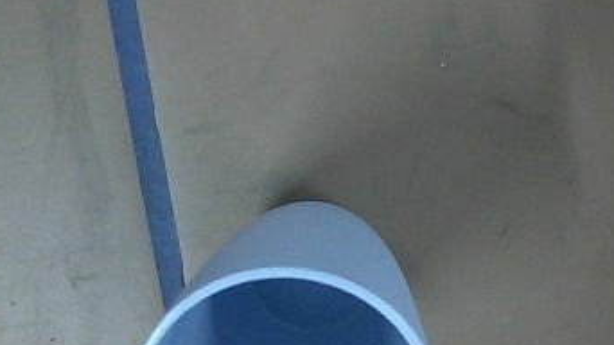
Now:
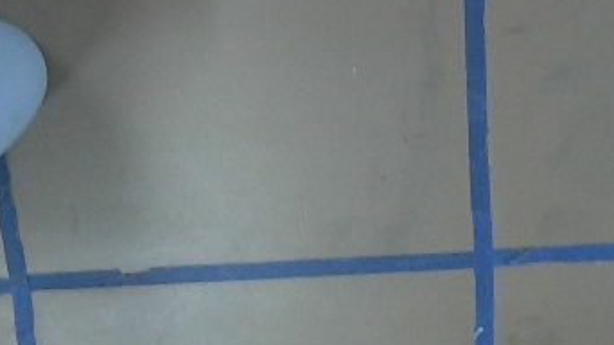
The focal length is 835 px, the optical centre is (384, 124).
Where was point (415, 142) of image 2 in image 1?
[87, 288]
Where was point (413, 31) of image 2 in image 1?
[62, 140]
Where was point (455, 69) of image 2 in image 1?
[125, 186]
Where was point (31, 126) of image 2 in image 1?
out of view
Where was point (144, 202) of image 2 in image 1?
out of view
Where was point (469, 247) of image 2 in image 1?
out of view
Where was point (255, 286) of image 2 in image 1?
out of view
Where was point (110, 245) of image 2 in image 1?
out of view
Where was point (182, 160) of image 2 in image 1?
out of view
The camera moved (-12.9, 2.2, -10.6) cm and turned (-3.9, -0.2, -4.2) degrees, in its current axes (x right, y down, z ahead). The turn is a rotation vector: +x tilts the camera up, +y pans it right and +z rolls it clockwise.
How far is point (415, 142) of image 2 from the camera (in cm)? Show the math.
Same point in image 1: (87, 288)
Lens distortion: small
With the camera's turn undone = (87, 288) rotated by (3.9, 0.2, 4.2) degrees = (84, 208)
Shift in x = 84 - 415 = -331 px
Pixels from centre = 84 - 384 = -300 px
Depth = (focal length * move right - pixels from centre * move ahead) / shift = (835 * (-12.9) - (-300) * (-10.6)) / (-331) = (-10771.5 - 3180) / (-331) = -13951.5 / (-331) = 42.1 cm
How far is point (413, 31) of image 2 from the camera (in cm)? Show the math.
Same point in image 1: (62, 140)
Lens distortion: small
With the camera's turn undone = (62, 140) rotated by (3.9, 0.2, 4.2) degrees = (66, 60)
Shift in x = 66 - 413 = -347 px
Pixels from centre = 66 - 384 = -318 px
Depth = (focal length * move right - pixels from centre * move ahead) / shift = (835 * (-12.9) - (-318) * (-10.6)) / (-347) = (-10771.5 - 3370.8) / (-347) = -14142.3 / (-347) = 40.8 cm
